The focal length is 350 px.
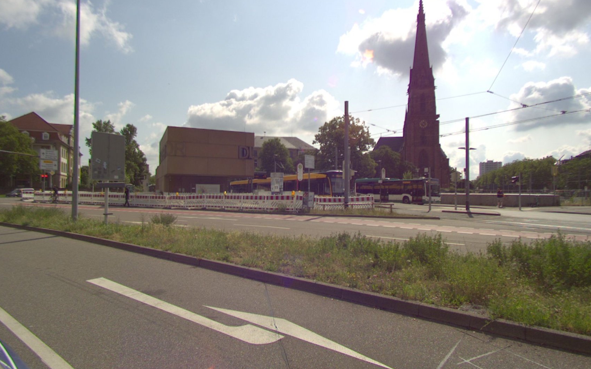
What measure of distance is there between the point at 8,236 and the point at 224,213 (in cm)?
1312

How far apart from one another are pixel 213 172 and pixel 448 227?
86.4ft

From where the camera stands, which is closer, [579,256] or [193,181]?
[579,256]

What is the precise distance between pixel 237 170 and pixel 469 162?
2193 centimetres

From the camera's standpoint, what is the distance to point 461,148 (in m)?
27.6

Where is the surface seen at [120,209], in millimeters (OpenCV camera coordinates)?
(-13799, 1934, 27081)

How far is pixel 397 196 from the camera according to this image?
4098 cm

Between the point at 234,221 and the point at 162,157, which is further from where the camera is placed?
the point at 162,157

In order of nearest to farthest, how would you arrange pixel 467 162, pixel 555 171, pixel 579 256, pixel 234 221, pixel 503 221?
pixel 579 256 → pixel 234 221 → pixel 503 221 → pixel 467 162 → pixel 555 171

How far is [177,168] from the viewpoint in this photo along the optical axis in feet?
113

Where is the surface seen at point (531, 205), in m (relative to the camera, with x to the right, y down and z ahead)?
(24.44, 2.07, 37.09)

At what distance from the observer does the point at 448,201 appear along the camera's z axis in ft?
148

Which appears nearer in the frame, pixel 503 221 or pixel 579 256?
pixel 579 256

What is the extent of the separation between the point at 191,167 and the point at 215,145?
3.49 meters

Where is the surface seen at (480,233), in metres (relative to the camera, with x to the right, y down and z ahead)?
(6.49, 1.67, 12.49)

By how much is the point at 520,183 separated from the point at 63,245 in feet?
122

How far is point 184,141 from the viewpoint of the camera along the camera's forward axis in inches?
1373

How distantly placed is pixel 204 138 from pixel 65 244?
2761cm

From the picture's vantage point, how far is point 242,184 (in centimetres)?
5546

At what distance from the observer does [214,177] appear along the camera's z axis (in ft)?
130

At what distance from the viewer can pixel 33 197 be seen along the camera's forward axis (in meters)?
44.1

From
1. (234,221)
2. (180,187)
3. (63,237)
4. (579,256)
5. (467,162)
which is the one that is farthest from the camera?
(180,187)

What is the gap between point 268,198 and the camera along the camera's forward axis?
21840 millimetres
